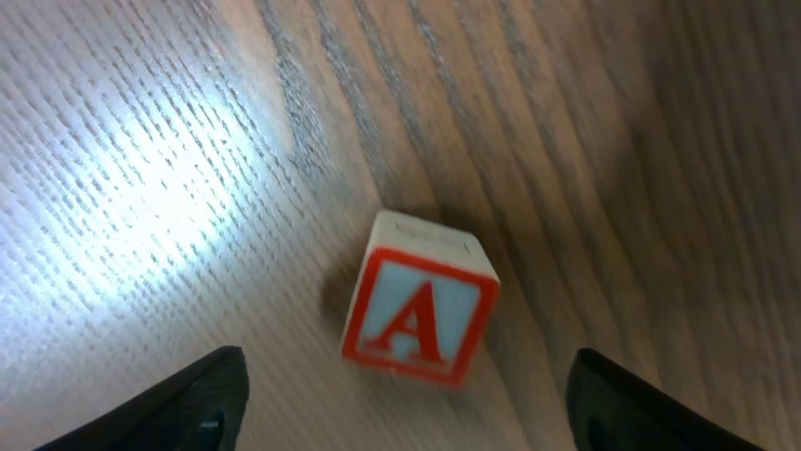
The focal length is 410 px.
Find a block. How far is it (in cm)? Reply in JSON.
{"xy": [427, 286], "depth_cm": 8.9}
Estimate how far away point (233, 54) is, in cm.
10.3
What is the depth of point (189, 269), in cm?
12.0
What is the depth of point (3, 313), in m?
0.124
